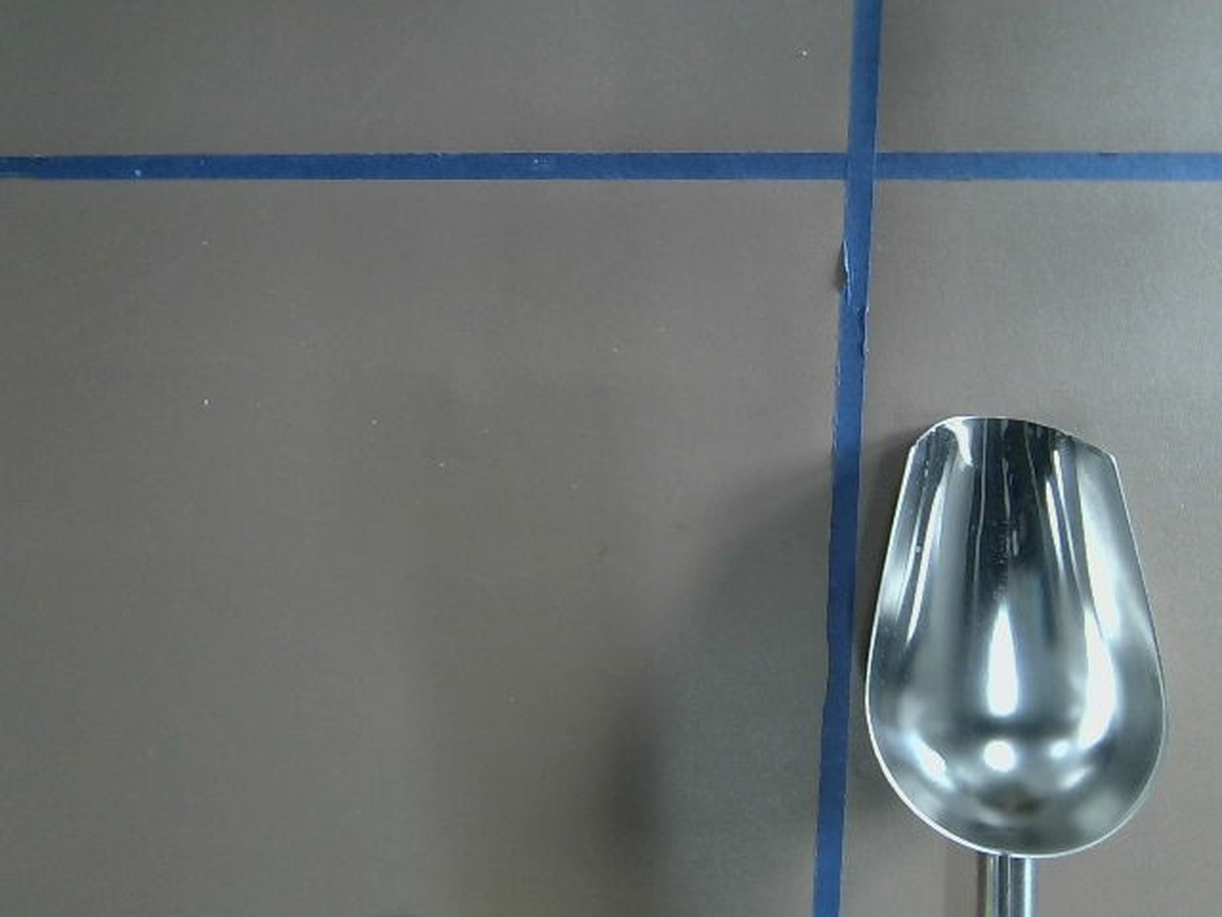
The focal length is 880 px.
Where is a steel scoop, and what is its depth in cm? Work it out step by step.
Pixel: (1012, 648)
Opposite edges: (867, 666), (1159, 666)
Span in pixels = 1159 − 867 = 292 px
Actual span ≈ 9.9 cm
Distance = focal length × actual span / span in pixels = 880 × 9.9 / 292 = 29.8 cm
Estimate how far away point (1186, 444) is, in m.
0.320
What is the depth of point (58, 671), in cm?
37.1
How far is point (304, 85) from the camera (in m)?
0.347
